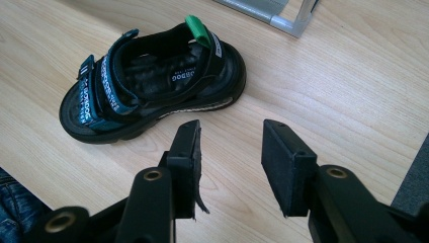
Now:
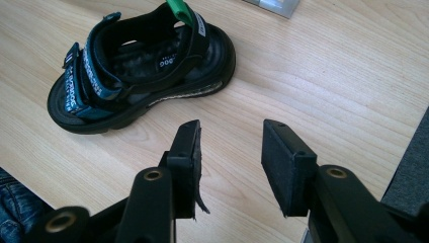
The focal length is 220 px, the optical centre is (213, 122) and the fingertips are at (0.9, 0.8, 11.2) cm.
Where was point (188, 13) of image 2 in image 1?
[208, 37]
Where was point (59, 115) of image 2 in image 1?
[70, 125]
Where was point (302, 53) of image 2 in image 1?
[310, 72]
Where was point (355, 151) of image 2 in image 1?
[359, 170]
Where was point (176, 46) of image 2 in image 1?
[189, 61]
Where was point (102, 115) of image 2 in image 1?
[114, 127]
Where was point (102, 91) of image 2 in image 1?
[119, 107]
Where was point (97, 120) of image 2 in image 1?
[108, 132]
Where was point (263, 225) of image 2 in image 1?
[268, 239]
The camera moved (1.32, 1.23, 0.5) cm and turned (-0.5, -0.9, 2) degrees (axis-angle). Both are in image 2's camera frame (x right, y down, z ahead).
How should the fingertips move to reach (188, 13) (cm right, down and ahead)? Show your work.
Match in image 1: (208, 37)
Lens distortion: small
With the camera's turn undone = (208, 37) rotated by (0.5, 0.9, -2) degrees = (208, 35)
Parallax in y = 35 - 13 = 22 px
Pixels from centre = 35 - 122 = -87 px
Depth = (focal length * move down - pixels from centre * move ahead) / parallax = (220 * 1.23 - (-87) * 0.5) / 22 = (270.6 - (-43.5)) / 22 = 314.1 / 22 = 14.3 cm
Right of the camera = (x - centre x) * depth / focal length = (188 - 213) * 14.3 / 220 = -1.6 cm
Down from the camera = (y - centre y) * depth / focal length = (13 - 122) * 14.3 / 220 = -7.1 cm
Offset = (right, down, depth) - fingertips = (-1.6, -7.1, 14.3) - (0.9, 0.8, 11.2) = (-2.5, -7.9, 3.1) cm
Is that point where the fingertips would close? no
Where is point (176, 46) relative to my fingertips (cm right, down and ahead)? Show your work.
Match in image 1: (189, 61)
Lens distortion: small
With the camera's turn undone = (189, 61) rotated by (0.5, 0.9, -2) degrees = (190, 60)
Parallax in x = 190 - 176 = 14 px
Pixels from centre = 190 - 213 = -23 px
Depth = (focal length * move right - pixels from centre * move ahead) / parallax = (220 * 1.32 - (-23) * 0.5) / 14 = (290.4 - (-11.5)) / 14 = 301.9 / 14 = 21.6 cm
Right of the camera = (x - centre x) * depth / focal length = (176 - 213) * 21.6 / 220 = -3.6 cm
Down from the camera = (y - centre y) * depth / focal length = (46 - 122) * 21.6 / 220 = -7.5 cm
Offset = (right, down, depth) - fingertips = (-3.6, -7.5, 21.6) - (0.9, 0.8, 11.2) = (-4.5, -8.3, 10.4) cm
Is that point where the fingertips would close? no
